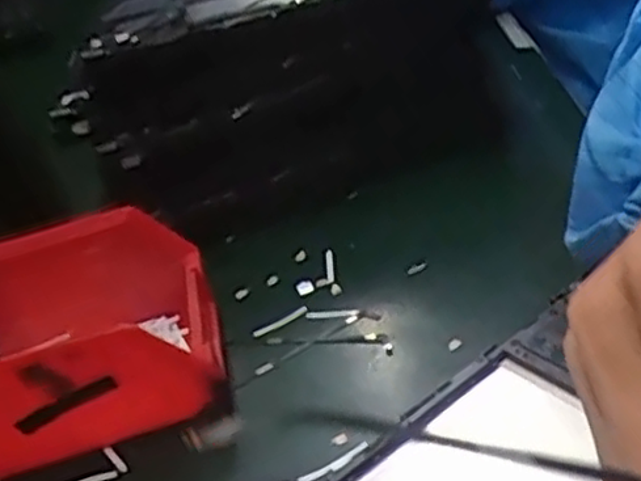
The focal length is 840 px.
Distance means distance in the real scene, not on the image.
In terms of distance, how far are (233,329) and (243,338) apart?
0.046 feet

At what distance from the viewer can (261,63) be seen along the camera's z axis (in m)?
0.532

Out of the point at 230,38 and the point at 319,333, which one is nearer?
the point at 319,333

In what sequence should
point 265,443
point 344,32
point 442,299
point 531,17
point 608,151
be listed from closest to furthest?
point 608,151 → point 265,443 → point 442,299 → point 344,32 → point 531,17

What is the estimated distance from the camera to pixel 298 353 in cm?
44.8

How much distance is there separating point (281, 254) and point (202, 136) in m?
0.087

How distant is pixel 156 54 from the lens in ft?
1.774

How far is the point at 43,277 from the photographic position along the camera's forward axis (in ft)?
1.568

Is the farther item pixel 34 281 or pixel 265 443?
pixel 34 281

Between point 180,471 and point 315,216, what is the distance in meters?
0.204

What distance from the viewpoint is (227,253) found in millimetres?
539

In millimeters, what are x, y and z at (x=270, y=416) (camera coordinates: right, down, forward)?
(-25, 87, 417)

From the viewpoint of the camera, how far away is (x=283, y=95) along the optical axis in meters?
0.542

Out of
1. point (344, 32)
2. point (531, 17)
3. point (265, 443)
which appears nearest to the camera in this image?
point (265, 443)

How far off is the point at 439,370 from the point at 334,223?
0.158 meters

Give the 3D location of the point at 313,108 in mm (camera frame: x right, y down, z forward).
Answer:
(-3, -79, 527)

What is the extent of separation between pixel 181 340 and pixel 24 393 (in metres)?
0.106

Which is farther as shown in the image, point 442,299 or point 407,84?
point 407,84

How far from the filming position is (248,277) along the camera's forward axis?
0.520m

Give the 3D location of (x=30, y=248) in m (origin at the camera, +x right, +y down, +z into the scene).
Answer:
(-0.150, 0.006, 0.466)

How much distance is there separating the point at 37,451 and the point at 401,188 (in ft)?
0.861

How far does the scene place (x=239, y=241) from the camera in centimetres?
54.9

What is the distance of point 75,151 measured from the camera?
1.838 feet
